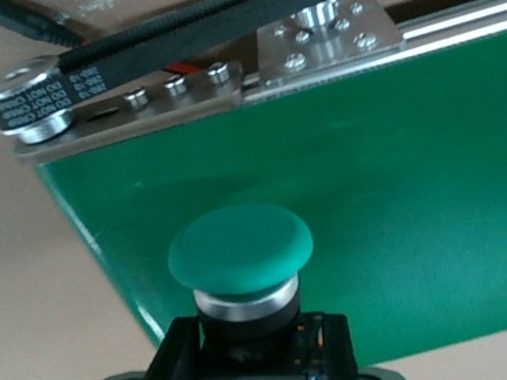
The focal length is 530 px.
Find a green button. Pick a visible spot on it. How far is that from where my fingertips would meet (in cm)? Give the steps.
Where the fingertips would meet: pixel (260, 345), depth ≈ 16.4 cm
Green button: pixel (241, 248), depth ≈ 13.7 cm
Ahead = object depth − fingertip depth = 13.7 − 16.4 = -2.7 cm
Right of the fingertips ≈ -0.3 cm
Down from the fingertips ≈ -3.5 cm
Distance = √(ahead² + right² + down²) = √((-2.7)² + (-0.3)² + (-3.5)²) = 4.4 cm
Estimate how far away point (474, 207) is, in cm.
20.4
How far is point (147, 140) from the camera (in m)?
0.177
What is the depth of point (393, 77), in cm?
17.3
